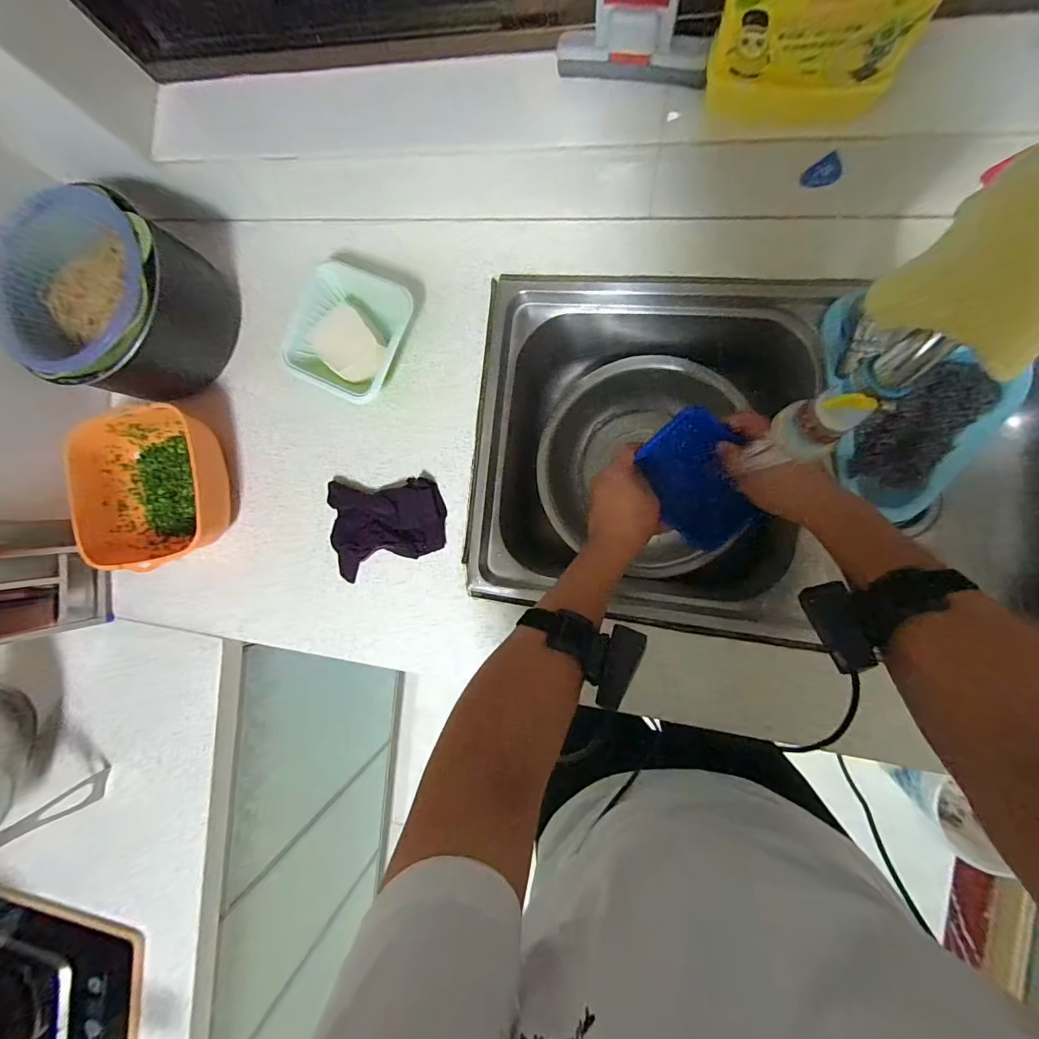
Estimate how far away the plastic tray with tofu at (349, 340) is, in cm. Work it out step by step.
Opposite edges: (373, 272), (321, 387)
True size ≈ 16.4 cm
Apparent size = sqrt((373 - 321)^2 + (387 - 272)^2) = 126 px
Focal length ≈ 450 px
Depth = focal length * true size / apparent size = 450 * 16.4 / 126 = 58.6 cm
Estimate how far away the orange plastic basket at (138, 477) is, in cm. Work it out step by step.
Opposite edges: (66, 485), (231, 485)
True size ≈ 22.5 cm
Apparent size = 231 - 66 = 165 px
Depth = focal length * true size / apparent size = 450 * 22.5 / 165 = 61.4 cm
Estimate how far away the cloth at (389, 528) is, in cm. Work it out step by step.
Opposite edges: (330, 533), (446, 533)
True size ≈ 15.4 cm
Apparent size = 446 - 330 = 116 px
Depth = focal length * true size / apparent size = 450 * 15.4 / 116 = 59.7 cm
